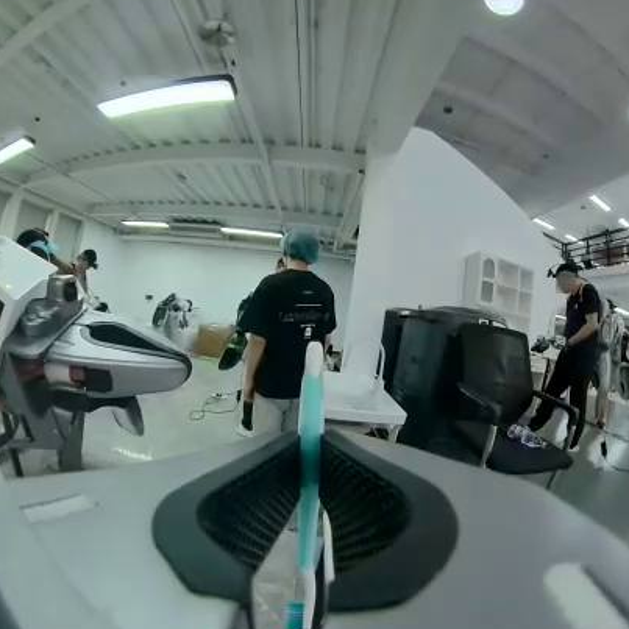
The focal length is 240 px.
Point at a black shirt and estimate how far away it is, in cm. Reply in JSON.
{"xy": [292, 306], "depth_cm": 110.6}
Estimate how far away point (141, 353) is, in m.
0.162
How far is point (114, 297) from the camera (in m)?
4.808
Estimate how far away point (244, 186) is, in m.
3.178
